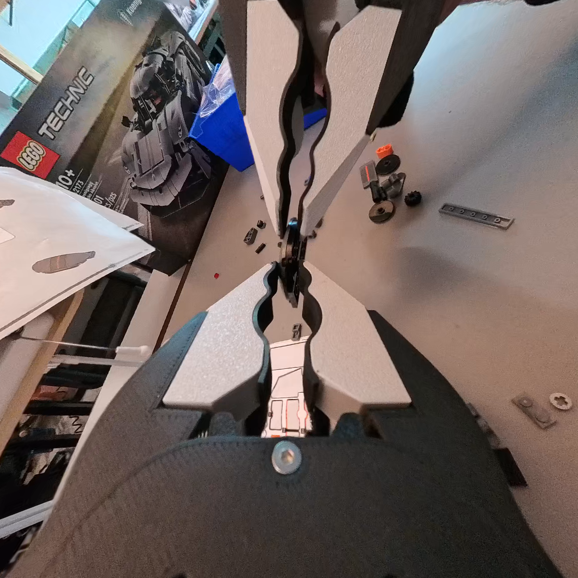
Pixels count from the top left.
the point at [292, 36] camera range:
10.4 cm
the point at [330, 13] z distance from camera:
10.9 cm
depth reading for the point at [384, 237]:
22.3 cm
farthest of the point at [451, 216] and the point at [326, 175]:
The point at [451, 216]
